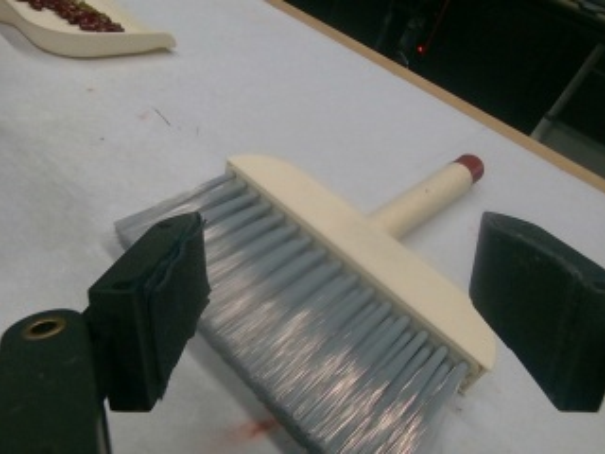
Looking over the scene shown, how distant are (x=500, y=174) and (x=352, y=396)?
0.27 metres

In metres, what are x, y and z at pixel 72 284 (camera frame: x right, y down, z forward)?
(-0.094, 0.024, 0.169)

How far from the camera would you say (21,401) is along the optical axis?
0.05m

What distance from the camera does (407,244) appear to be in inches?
9.59

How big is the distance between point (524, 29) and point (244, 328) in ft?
5.93

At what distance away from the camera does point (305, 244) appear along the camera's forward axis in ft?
0.64

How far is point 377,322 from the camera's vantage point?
17.1 cm

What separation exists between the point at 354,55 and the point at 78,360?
47.6 cm

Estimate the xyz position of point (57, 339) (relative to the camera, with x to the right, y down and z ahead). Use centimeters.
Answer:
(-3.7, 1.7, 6.2)

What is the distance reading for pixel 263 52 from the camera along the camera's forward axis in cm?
41.1

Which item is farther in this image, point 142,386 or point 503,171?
point 503,171

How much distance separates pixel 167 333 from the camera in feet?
0.25

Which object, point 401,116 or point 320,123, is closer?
point 320,123

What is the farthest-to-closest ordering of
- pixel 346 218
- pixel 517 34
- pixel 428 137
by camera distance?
pixel 517 34 > pixel 428 137 > pixel 346 218

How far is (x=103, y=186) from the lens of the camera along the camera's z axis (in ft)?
0.70

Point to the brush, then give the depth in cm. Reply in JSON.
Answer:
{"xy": [352, 227], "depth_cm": 20.3}

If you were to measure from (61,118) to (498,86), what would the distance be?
1.78 m

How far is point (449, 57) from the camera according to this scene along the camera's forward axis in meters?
1.86
